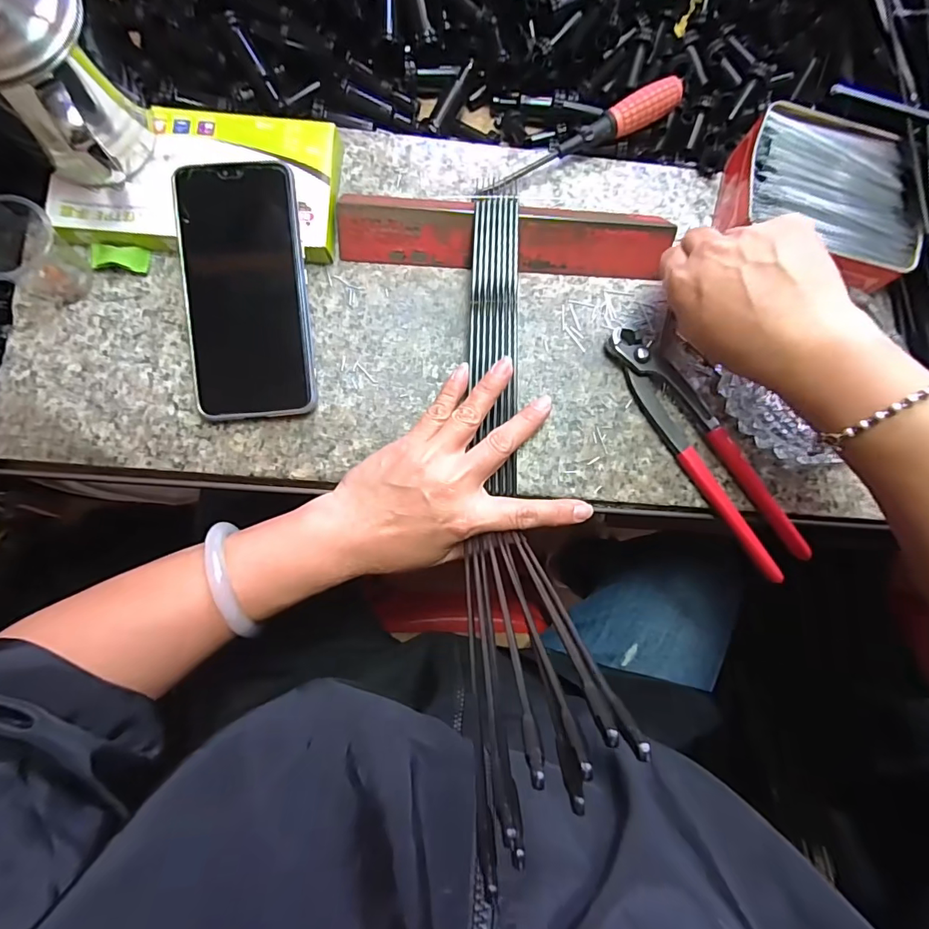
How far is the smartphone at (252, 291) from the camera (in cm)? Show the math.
Edge pixels: (233, 162), (256, 419)
Real size across the view ≈ 16.4 cm
Size in the image = sqrt((256 - 233)^2 + (419 - 162)^2) = 258 px
Focal length ≈ 470 px
Depth = focal length * real size / size in the image = 470 * 16.4 / 258 = 29.9 cm
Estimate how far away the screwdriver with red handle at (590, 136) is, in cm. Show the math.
Edge pixels: (485, 195), (678, 76)
Real size across the view ≈ 16.3 cm
Size in the image = sqrt((678 - 485)^2 + (195 - 76)^2) = 227 px
Depth = focal length * real size / size in the image = 470 * 16.3 / 227 = 33.7 cm
